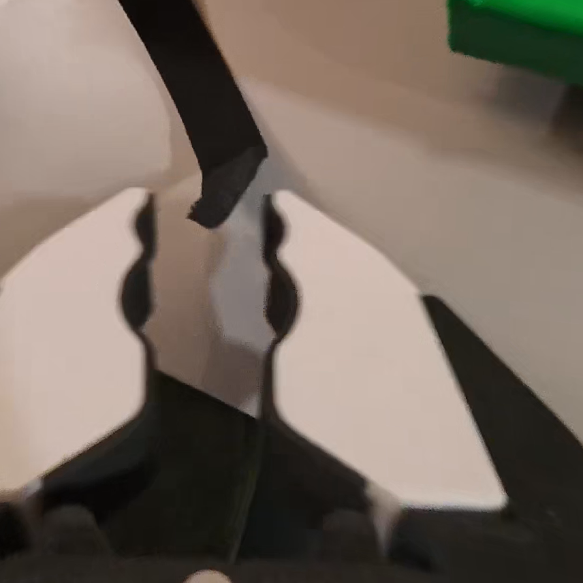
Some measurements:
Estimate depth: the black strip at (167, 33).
0.174 meters

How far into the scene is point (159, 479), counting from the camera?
0.267 meters

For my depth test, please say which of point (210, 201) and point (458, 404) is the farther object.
point (210, 201)

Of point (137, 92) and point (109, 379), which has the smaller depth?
point (109, 379)

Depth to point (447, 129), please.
0.160 meters

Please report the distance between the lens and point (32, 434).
0.068 meters

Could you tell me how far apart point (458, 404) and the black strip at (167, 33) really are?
0.153 meters

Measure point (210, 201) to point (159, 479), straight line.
0.162 meters

